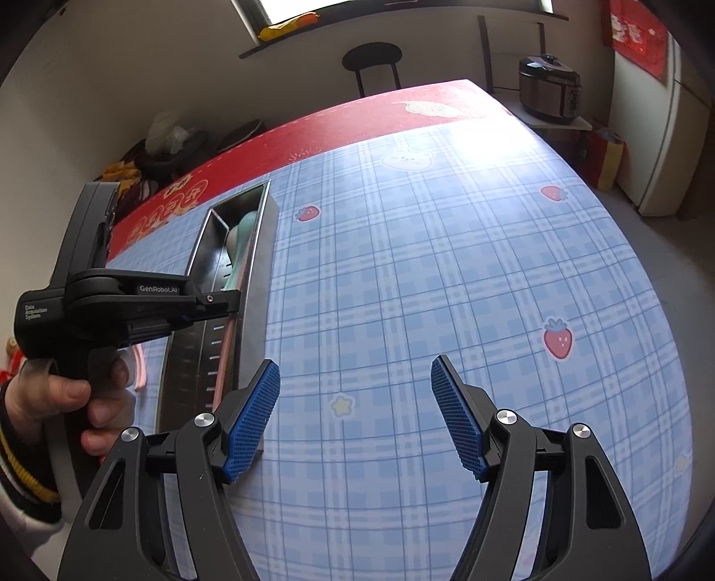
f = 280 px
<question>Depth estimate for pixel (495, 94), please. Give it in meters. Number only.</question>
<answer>0.913</answer>
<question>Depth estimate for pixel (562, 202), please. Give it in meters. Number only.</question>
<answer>0.204</answer>
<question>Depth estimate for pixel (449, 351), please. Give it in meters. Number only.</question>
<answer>0.178</answer>
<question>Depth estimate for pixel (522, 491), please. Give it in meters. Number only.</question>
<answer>0.043</answer>
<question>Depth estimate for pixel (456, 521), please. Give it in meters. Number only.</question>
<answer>0.119</answer>
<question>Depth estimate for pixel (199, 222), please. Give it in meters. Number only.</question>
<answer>0.380</answer>
